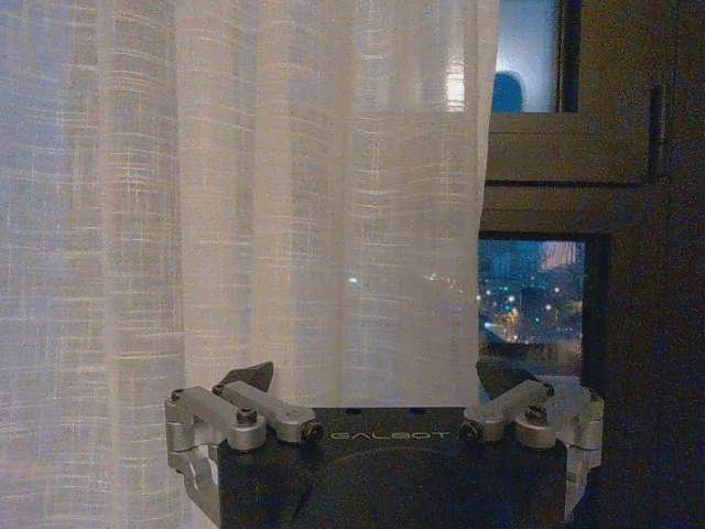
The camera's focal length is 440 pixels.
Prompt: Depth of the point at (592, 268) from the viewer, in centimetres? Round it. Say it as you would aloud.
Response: thirty-nine centimetres

